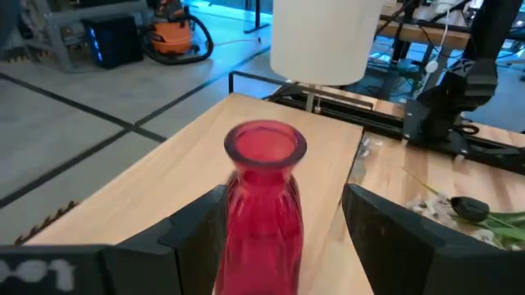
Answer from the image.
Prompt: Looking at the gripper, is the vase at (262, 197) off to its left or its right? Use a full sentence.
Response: To line up with the vase at (262, 197), the gripper must shift left.

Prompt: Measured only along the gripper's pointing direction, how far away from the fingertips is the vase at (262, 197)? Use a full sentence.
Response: Ignoring sideways offset, the vase at (262, 197) is ahead of the fingertips along the approach axis by 10 millimeters.

